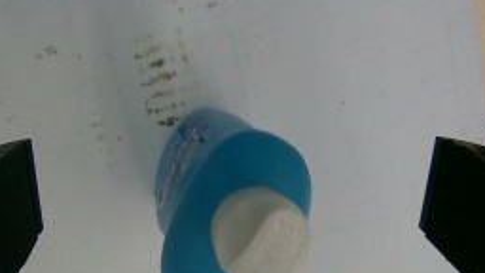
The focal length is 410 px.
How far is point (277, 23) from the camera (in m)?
0.321
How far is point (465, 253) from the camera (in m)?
0.084
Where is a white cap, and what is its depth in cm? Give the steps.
Position in the image: (260, 226)
Edges: (224, 201), (295, 272)
Span in the image = sqrt((295 - 224)^2 + (272 - 201)^2) = 100 px
Physical span ≈ 3.2 cm
Distance = focal length * physical span / span in the image = 410 * 3.2 / 100 = 13.1 cm
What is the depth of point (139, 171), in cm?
32.2
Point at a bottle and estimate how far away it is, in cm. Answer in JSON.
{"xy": [233, 181], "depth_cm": 15.1}
